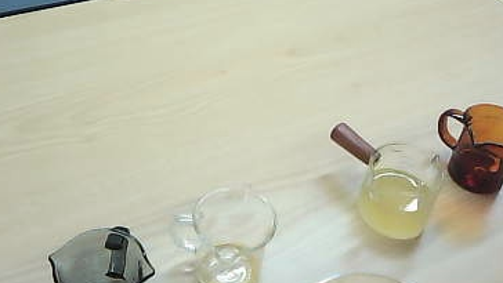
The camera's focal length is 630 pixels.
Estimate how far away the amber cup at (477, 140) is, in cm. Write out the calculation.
Physical size ~ 7.9 cm
Opposite edges: (452, 178), (500, 106)
Size in pixels = sqrt((500 - 452)**2 + (178 - 106)**2) = 87 px
Depth = focal length * physical size / size in pixels = 630 * 7.9 / 87 = 57.2 cm
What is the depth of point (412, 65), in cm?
72.2
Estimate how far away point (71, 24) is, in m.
0.727
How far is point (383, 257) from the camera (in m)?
0.507
